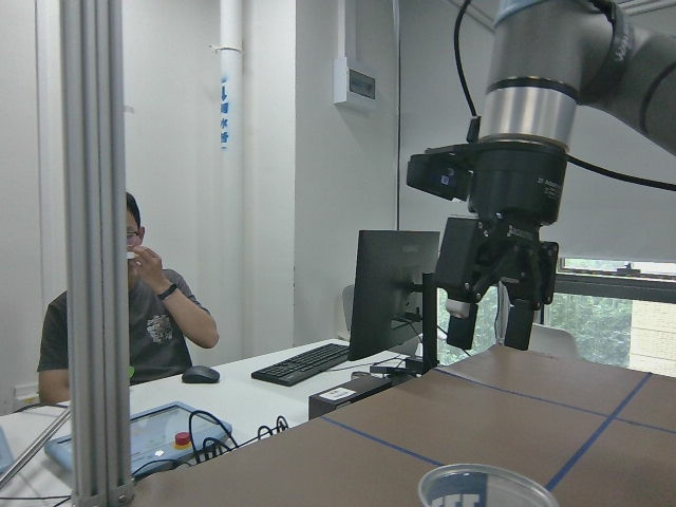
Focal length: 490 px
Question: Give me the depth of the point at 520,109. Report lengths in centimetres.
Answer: 39.3 cm from the camera.

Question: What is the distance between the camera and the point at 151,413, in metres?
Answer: Somewhere near 1.044 m.

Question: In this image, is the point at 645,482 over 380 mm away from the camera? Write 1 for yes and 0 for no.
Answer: 1

